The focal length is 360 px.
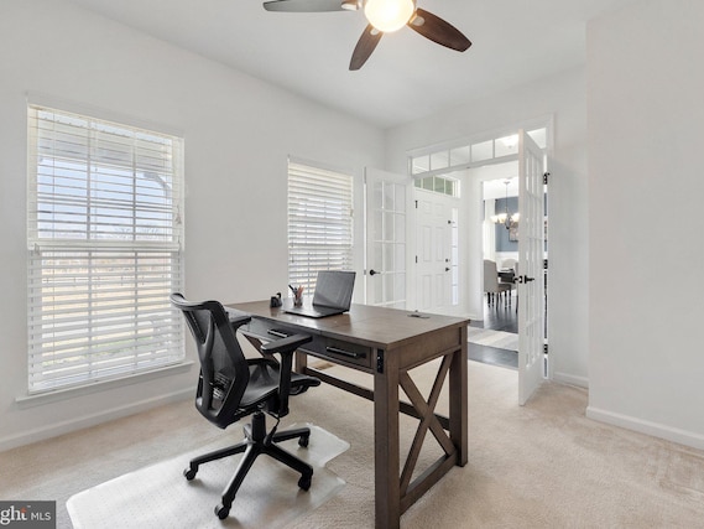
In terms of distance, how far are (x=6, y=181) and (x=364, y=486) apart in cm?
261

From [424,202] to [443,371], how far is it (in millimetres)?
3470

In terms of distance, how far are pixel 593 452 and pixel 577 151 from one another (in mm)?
2298

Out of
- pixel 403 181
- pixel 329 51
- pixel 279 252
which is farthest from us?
pixel 403 181

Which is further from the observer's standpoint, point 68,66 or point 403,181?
point 403,181

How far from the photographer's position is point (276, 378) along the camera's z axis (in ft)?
6.16

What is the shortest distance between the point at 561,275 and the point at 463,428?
1.85 m

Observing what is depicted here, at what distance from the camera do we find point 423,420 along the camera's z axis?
1.67 metres

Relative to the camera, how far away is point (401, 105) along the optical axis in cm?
381

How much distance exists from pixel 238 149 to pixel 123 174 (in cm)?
90

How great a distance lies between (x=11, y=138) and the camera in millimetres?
2160

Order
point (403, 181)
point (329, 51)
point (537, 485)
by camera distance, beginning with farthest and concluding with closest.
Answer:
point (403, 181) → point (329, 51) → point (537, 485)

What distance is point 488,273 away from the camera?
635 centimetres

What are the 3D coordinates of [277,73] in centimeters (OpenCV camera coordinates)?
(-64, -167, 315)

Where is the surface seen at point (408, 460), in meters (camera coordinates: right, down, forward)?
(0.26, 0.88, 1.61)

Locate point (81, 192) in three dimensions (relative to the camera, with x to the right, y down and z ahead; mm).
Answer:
(-1760, -469, 2403)

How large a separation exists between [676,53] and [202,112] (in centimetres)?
325

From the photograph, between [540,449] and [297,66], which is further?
[297,66]

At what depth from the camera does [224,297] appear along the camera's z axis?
304cm

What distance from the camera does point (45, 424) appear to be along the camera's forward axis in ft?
7.49

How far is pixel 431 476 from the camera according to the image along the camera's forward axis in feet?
5.52

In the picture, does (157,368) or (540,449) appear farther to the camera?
(157,368)

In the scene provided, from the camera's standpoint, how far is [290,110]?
349 cm
